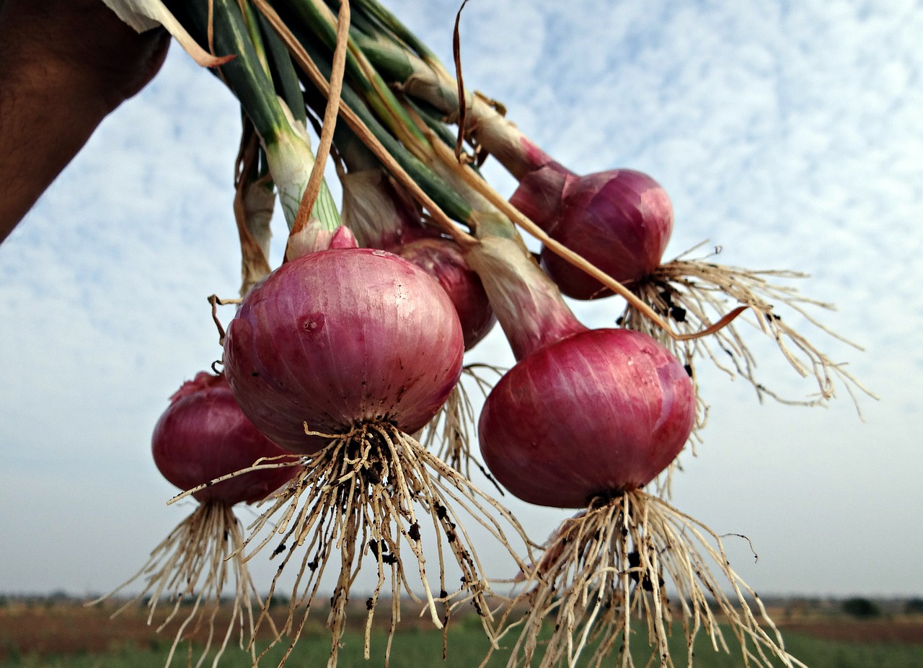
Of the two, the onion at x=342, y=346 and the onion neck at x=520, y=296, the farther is the onion neck.
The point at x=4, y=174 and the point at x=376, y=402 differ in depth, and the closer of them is the point at x=376, y=402.
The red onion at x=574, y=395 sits 28.8cm from the camera.
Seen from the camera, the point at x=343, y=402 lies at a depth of 26.1cm.
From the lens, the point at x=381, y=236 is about 36.4cm away.
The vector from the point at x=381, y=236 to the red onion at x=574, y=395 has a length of 11.8cm.
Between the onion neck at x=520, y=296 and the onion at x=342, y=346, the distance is 9.9cm.
